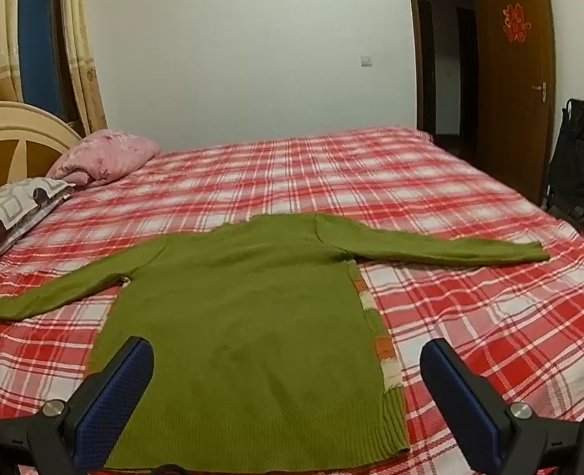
In terms of distance to the camera, which is greater: the brown door seen at column 516, row 79 or the spot at pixel column 369, row 309?
=> The brown door seen at column 516, row 79
Taking depth into account, what's the distance between the brown door seen at column 516, row 79 and the spot at pixel column 244, row 152? No need to be exact.
=> Approximately 7 feet
Distance of the spot at pixel column 244, row 152 from the lens? No need to be exact.
=> Approximately 5 feet
Seen from the camera, which is farther off, the spot at pixel column 194, row 13 or the spot at pixel column 481, row 72?
=> The spot at pixel column 481, row 72
Pick the farther one: the spot at pixel column 368, row 398 or the spot at pixel column 526, row 81.
=> The spot at pixel column 526, row 81
